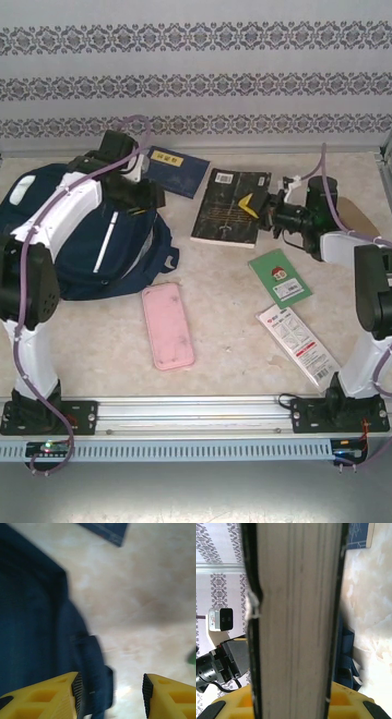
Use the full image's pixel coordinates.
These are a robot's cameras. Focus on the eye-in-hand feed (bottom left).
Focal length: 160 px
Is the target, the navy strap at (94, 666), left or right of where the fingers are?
left

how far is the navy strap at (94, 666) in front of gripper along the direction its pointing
2.4 inches

